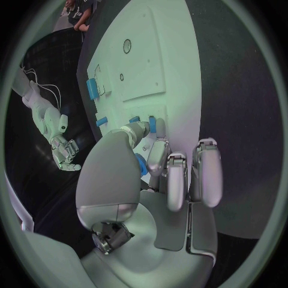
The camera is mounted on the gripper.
farther object (the spot at (158, 81) | the peg at (153, 124))	The peg at (153, 124)
the spot at (167, 125) depth (from camera)	13.0 cm
the spot at (102, 91) distance from lens	19.1 cm
larger camera distance the spot at (90, 109) or the spot at (200, 129)	The spot at (90, 109)
lens-to-spot at (169, 116) distance	12.1 cm
distance camera to the spot at (181, 83)	8.8 cm
the peg at (153, 124)–the spot at (200, 129) distance	7.4 cm
